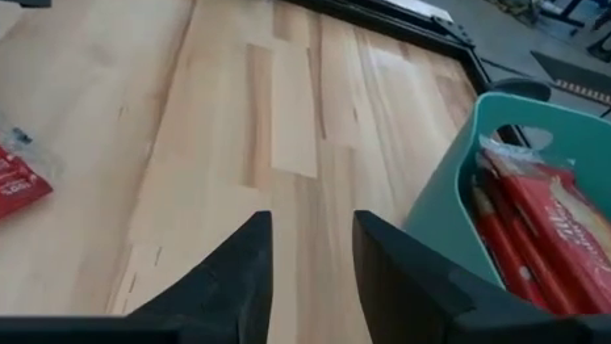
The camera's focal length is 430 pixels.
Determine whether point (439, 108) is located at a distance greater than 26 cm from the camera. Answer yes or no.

Yes

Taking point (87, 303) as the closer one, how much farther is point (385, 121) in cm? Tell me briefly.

My estimate is 23.1 cm.

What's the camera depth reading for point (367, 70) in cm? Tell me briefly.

The depth is 51.1 cm.

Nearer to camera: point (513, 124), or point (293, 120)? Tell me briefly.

That's point (513, 124).

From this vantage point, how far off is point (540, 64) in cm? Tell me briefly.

Its depth is about 321.7 cm.

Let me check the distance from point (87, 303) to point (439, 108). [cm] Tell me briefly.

Estimated: 43.1 cm.

